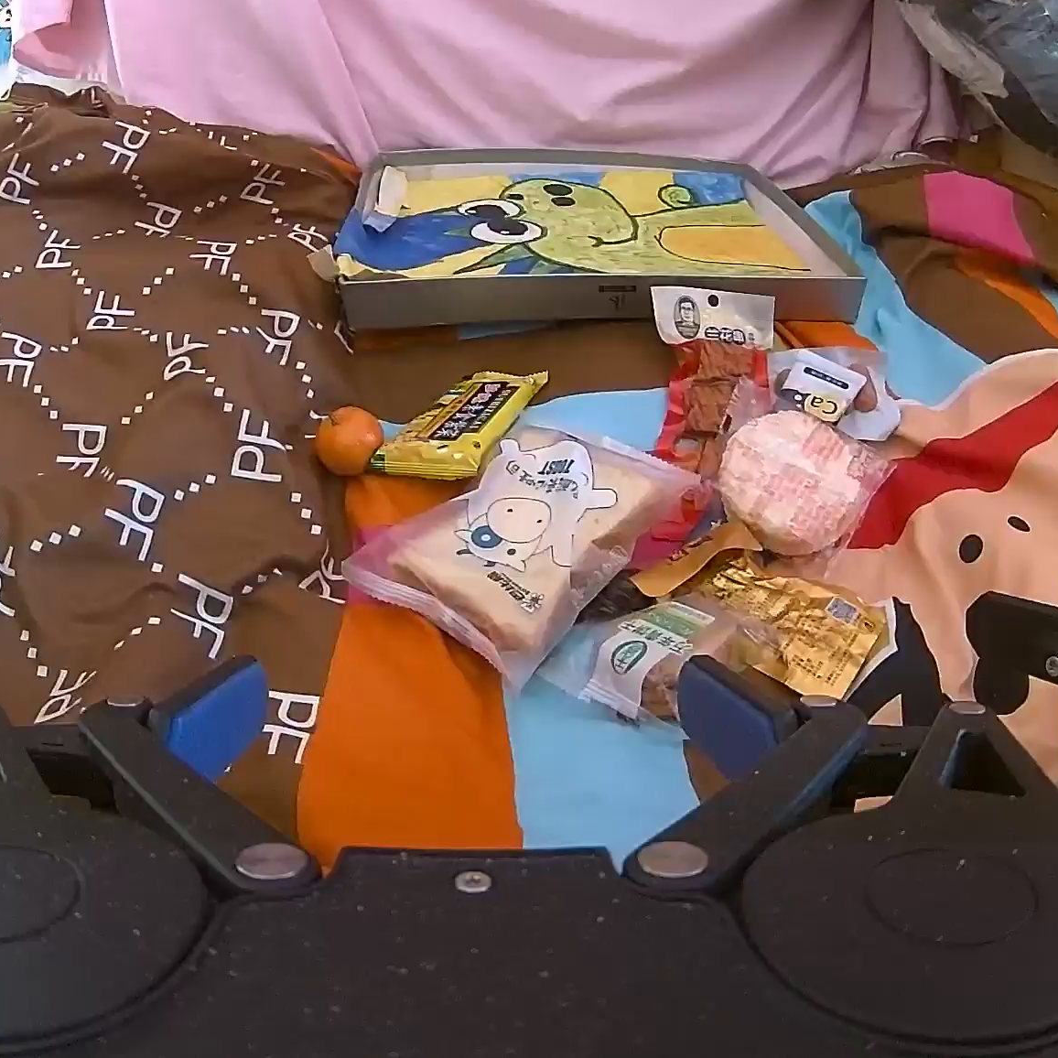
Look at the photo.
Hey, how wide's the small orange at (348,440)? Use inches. I'd put it at 1.2 in.
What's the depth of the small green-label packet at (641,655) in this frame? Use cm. I'd estimate 22.7 cm.
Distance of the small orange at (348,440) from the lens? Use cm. It's roughly 32.8 cm from the lens.
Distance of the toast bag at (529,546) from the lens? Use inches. About 10.9 in from the camera.
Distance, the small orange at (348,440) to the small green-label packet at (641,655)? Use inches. It's about 6.9 in.
